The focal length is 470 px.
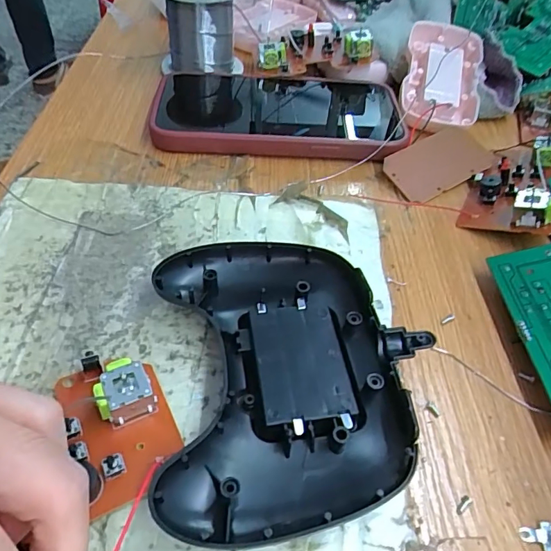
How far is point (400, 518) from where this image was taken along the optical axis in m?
0.161

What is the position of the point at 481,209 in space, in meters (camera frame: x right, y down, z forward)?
(0.121, -0.039, 0.273)

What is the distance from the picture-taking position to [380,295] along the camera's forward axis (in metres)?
0.227

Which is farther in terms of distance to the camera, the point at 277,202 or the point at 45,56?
the point at 45,56

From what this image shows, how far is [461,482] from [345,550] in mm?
52

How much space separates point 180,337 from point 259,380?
46 millimetres

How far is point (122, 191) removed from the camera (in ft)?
0.871

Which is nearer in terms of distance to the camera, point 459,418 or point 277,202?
point 459,418

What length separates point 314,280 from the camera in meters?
0.219

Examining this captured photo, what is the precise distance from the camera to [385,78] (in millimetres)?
366

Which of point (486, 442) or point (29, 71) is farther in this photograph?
point (29, 71)

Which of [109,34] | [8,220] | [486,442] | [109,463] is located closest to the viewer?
[109,463]

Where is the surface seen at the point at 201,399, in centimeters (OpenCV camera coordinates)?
(-3.0, 5.0, 18.6)

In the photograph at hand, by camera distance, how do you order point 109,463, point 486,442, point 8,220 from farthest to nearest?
point 8,220
point 486,442
point 109,463

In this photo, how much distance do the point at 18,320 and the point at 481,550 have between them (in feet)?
0.661

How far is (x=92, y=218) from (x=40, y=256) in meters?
0.034

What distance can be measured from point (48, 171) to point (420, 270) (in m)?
0.221

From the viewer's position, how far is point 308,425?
0.167 metres

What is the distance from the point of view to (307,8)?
44.0 centimetres

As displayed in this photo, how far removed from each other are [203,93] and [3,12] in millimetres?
2232

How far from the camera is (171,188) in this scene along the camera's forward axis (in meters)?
0.271

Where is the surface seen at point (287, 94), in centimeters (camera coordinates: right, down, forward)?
(0.9, -13.7, 35.2)

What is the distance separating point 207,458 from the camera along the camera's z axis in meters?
0.159
